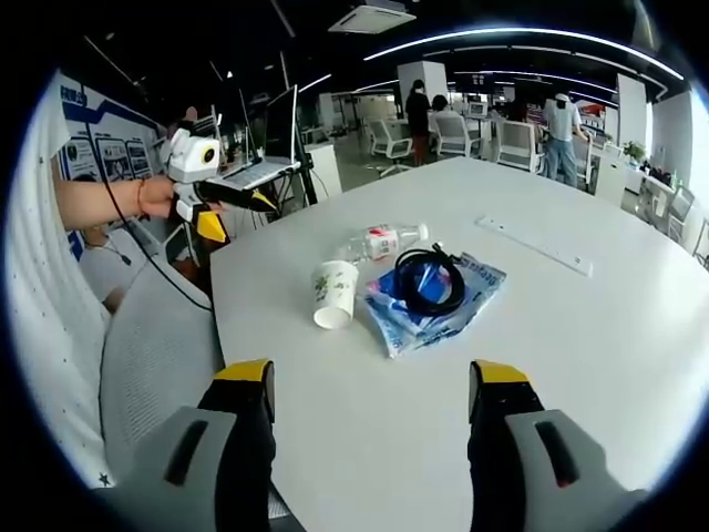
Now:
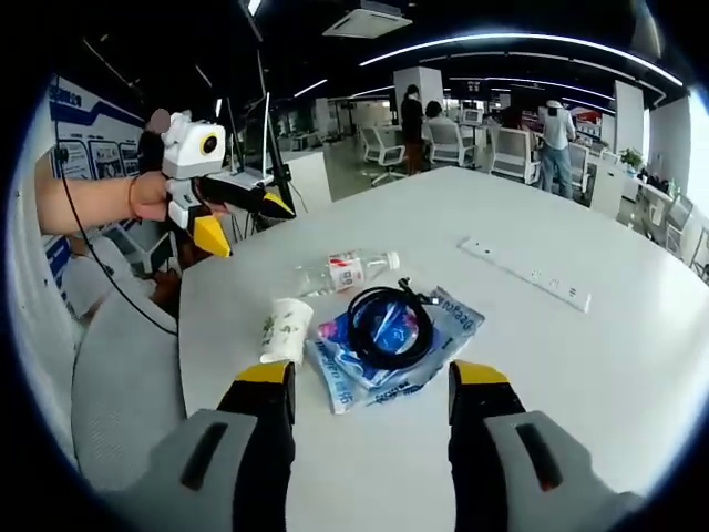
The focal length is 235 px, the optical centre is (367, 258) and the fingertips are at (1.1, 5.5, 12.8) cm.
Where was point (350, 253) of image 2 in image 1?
[385, 225]
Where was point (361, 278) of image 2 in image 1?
[396, 247]
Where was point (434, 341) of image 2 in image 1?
[466, 295]
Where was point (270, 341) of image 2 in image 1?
[326, 297]
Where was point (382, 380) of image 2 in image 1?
[427, 326]
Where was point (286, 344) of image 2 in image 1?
[340, 298]
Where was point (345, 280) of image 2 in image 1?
[382, 249]
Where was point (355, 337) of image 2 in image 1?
[401, 289]
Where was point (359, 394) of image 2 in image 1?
[408, 339]
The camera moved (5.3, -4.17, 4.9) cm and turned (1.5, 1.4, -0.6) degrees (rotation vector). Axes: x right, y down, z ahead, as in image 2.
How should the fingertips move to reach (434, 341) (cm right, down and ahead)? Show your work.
Match in image 1: (466, 295)
Lens distortion: too large to triangulate
Depth ≈ 27.6 cm
Right of the camera ≈ 8.5 cm
Down from the camera ≈ 10.6 cm
Offset = (right, down, depth) - fingertips = (8.5, 10.6, 27.6) - (1.1, 5.5, 12.8) = (7.4, 5.1, 14.8) cm
Between the fingers? no
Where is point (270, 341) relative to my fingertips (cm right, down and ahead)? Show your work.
Match in image 1: (326, 297)
Lens distortion: too large to triangulate
Depth ≈ 24.8 cm
Right of the camera ≈ -11.5 cm
Down from the camera ≈ 9.9 cm
Offset = (right, down, depth) - fingertips = (-11.5, 9.9, 24.8) - (1.1, 5.5, 12.8) = (-12.6, 4.4, 12.0) cm
Between the fingers? no
